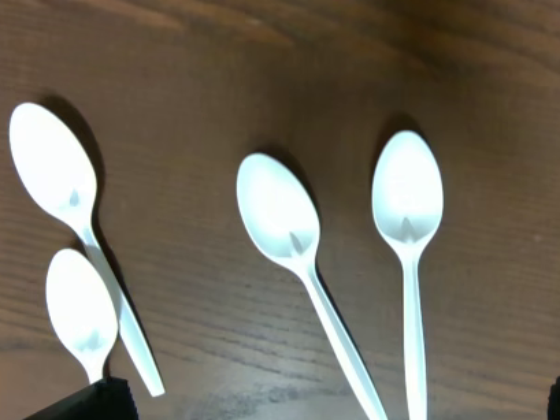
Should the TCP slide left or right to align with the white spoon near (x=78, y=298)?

left

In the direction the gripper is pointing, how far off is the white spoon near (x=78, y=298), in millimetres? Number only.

128

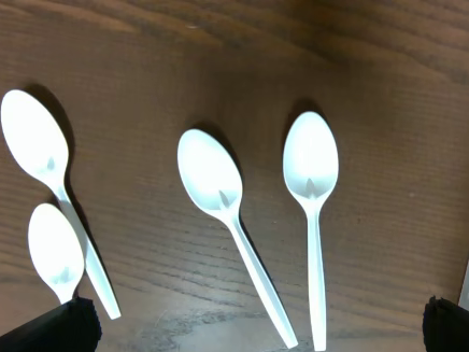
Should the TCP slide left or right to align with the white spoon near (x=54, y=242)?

left

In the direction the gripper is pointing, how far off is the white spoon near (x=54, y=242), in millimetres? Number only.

127

